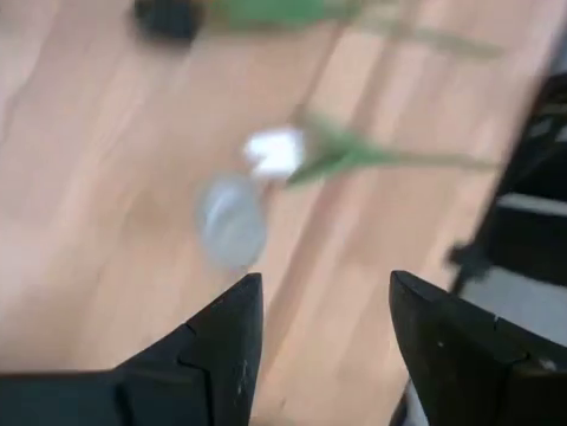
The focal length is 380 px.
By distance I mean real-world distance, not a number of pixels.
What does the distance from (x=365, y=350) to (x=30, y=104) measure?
13.98 inches

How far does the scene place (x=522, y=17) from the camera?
379 mm

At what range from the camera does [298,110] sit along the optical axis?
12.69 inches

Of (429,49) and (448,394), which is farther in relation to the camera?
(429,49)

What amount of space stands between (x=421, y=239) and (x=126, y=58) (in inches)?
12.04

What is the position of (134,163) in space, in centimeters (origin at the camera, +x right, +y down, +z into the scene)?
(-11.3, -3.7, 29.0)

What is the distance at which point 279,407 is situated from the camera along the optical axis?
1.187ft

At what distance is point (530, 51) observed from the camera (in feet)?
1.27

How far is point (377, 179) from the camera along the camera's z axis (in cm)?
35.6

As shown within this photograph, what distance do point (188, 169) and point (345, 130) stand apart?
0.14m

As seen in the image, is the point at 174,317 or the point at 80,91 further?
the point at 174,317

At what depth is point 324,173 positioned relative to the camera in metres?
0.34

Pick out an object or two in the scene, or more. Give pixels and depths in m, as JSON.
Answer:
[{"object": "white tulip", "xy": [277, 150], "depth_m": 0.322}]

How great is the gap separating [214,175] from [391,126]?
6.64 inches

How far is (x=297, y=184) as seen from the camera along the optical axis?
332 millimetres

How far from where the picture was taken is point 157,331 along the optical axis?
315 millimetres

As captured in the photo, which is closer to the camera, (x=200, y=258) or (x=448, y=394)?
(x=448, y=394)

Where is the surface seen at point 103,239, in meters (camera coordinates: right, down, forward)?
(-0.137, 0.020, 0.292)
